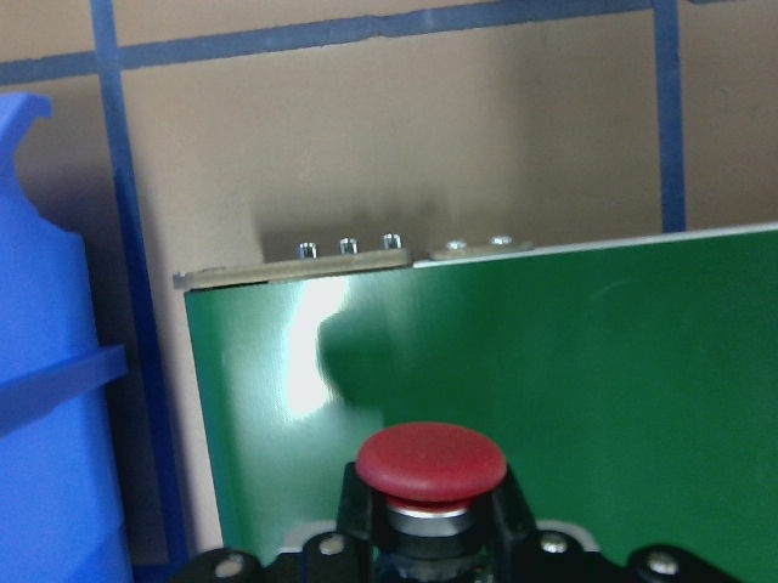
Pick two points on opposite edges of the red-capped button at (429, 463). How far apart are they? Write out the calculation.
Physical size ≈ 3.6 cm
Edge pixels: (356, 463), (505, 463)
Size in the image = 505 - 356 = 149 px
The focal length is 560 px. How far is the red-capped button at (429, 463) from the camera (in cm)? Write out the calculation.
Depth = focal length * physical size / size in the image = 560 * 3.6 / 149 = 13.5 cm
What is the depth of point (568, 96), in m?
0.240
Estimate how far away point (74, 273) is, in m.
0.244
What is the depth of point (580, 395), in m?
0.184
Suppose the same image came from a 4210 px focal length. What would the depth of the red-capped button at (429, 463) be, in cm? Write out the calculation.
Depth = focal length * physical size / size in the image = 4210 * 3.6 / 149 = 101.7 cm
